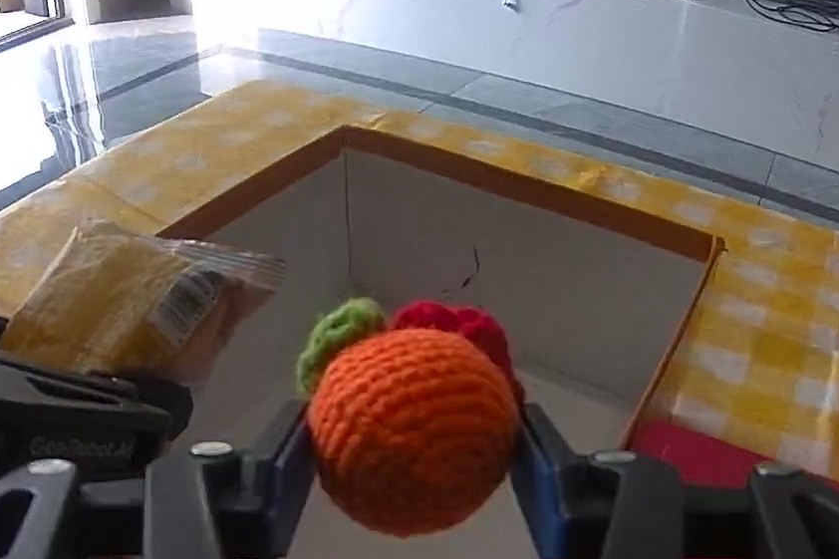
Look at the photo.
Question: Locate an open cardboard box and estimate the distance from the camera (centimetres).
Answer: <530, 194>, 35.3 cm

Question: Give a pixel on a yellow snack packet, and its distance along the optical axis in centimetres.
Answer: <137, 309>, 21.0 cm

Question: Point to a crocheted orange ball, then give the depth in centimetres.
Answer: <411, 428>, 11.0 cm

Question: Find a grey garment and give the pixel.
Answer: not in the image

